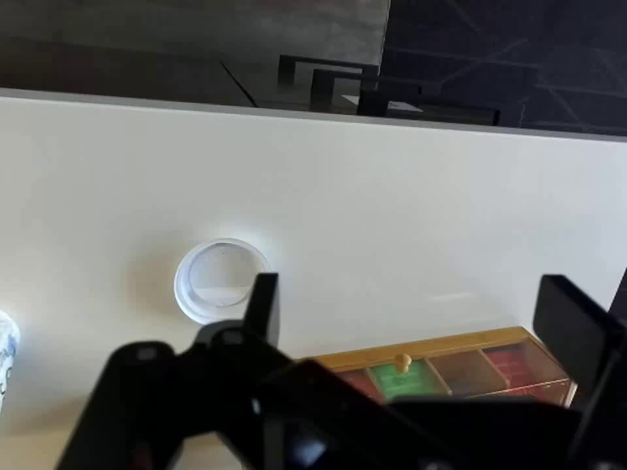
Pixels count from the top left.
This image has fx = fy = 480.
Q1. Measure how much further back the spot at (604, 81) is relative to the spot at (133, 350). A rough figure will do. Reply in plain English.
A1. Just about 54 inches.

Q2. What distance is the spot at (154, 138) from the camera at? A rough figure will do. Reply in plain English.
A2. Looks like 16 inches.

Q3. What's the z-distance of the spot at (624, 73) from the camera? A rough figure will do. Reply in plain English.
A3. The depth is 59 inches.

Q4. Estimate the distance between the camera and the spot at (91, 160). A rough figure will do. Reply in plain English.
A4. The camera is 15 inches from the spot at (91, 160).

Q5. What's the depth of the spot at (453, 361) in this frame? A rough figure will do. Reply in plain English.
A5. 22 inches from the camera.

